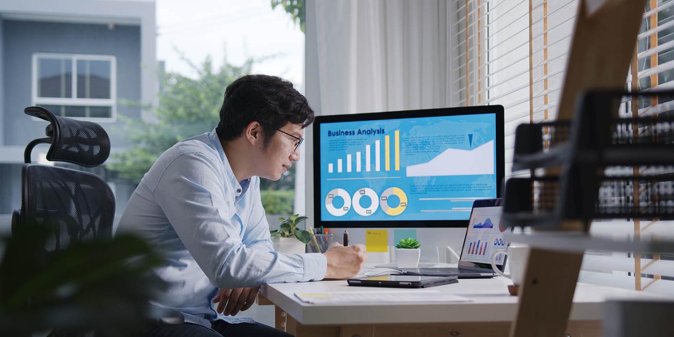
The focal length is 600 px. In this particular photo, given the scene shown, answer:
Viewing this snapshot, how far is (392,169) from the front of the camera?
2086 mm

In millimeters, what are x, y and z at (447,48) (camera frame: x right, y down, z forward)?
(534, -581, 2895)

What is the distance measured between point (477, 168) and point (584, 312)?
38.1 inches

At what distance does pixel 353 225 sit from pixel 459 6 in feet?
4.34

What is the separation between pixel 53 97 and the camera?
3.07 metres

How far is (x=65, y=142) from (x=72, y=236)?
10.5 inches

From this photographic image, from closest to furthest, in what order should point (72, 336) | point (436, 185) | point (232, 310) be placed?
1. point (72, 336)
2. point (232, 310)
3. point (436, 185)

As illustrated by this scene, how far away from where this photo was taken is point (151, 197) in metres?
1.58

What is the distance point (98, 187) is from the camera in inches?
72.0

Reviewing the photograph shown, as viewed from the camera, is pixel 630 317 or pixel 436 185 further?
pixel 436 185

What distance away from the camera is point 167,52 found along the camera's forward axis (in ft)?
10.2

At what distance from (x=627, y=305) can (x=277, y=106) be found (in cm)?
132

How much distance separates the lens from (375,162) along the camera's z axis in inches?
82.8

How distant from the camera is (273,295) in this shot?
1272 millimetres

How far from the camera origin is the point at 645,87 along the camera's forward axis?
165 cm

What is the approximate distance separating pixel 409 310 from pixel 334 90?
1890mm

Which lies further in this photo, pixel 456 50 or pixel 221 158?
pixel 456 50

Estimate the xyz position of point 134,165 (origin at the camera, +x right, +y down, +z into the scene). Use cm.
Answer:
(-104, -2, 308)

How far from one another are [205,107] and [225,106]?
4.60 feet

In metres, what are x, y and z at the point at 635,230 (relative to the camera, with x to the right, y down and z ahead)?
(0.78, 0.16, 1.57)

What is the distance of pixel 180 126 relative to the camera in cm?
313

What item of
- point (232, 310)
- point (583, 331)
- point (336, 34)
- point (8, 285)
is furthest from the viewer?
point (336, 34)

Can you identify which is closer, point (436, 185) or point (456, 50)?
point (436, 185)
